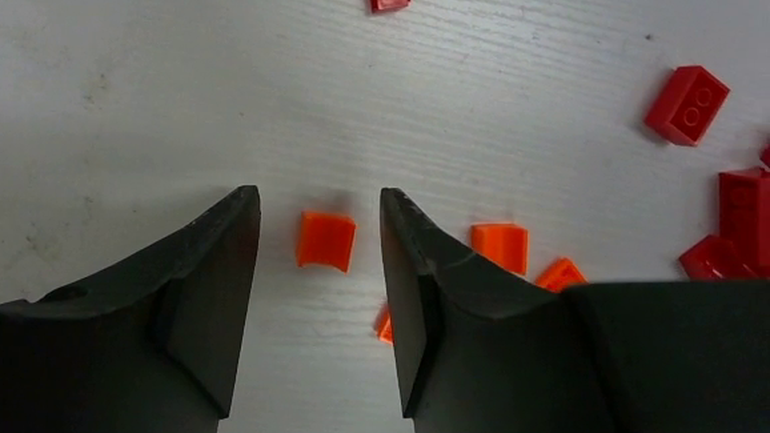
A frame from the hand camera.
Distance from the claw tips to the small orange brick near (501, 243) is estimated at 6.4 cm.
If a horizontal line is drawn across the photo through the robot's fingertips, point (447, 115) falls above it.
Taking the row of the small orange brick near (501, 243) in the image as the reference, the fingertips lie above it.
